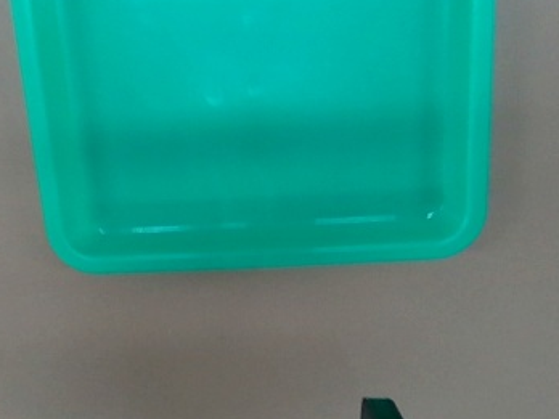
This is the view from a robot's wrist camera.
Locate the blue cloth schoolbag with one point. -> I can't tell, because I don't see any blue cloth schoolbag.
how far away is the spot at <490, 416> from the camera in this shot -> Along the camera's viewing axis, the spot at <490, 416> is 56.0cm out.
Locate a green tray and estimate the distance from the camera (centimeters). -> <254, 71>, 46.1cm
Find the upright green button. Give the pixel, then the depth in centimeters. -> I'd need a view that shows the upright green button, and this one doesn't.
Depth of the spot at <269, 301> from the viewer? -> The distance between the lens and the spot at <269, 301> is 51.9cm.
